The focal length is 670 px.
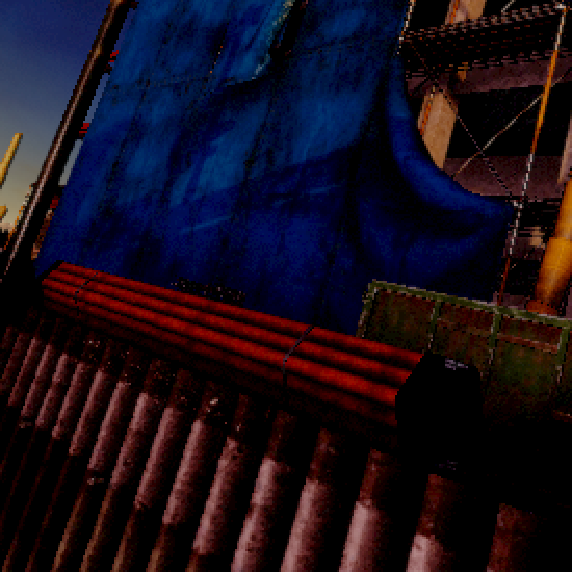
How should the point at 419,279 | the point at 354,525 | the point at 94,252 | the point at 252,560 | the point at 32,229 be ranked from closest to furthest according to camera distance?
the point at 354,525 < the point at 252,560 < the point at 32,229 < the point at 419,279 < the point at 94,252

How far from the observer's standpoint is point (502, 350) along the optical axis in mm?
8030

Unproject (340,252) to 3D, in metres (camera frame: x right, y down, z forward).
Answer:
(1.17, -0.79, 14.21)

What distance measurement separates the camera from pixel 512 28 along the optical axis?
1307 centimetres

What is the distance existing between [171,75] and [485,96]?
11820 mm

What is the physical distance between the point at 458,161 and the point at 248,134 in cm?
670

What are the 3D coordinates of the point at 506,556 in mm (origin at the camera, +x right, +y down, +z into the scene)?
(1215, 1442, 3870)

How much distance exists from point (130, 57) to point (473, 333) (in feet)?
72.3

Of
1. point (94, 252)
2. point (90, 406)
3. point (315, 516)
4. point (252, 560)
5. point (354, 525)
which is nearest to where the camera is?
point (354, 525)

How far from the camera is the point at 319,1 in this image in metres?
17.5

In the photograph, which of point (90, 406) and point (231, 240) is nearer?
point (90, 406)

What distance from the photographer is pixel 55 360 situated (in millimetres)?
8754

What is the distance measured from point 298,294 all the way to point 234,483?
30.4 ft

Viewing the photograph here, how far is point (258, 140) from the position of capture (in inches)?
695

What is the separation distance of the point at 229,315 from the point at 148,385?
1068mm

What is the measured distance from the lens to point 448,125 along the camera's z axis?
15.8 metres

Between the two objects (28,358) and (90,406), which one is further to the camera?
(28,358)

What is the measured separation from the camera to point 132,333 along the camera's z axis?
8.00m

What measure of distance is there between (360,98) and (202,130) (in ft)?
21.4

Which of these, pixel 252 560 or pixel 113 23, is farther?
pixel 113 23

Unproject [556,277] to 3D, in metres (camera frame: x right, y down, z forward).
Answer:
(3.71, -0.16, 9.07)

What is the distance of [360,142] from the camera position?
14.7m

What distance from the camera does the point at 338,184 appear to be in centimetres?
1488
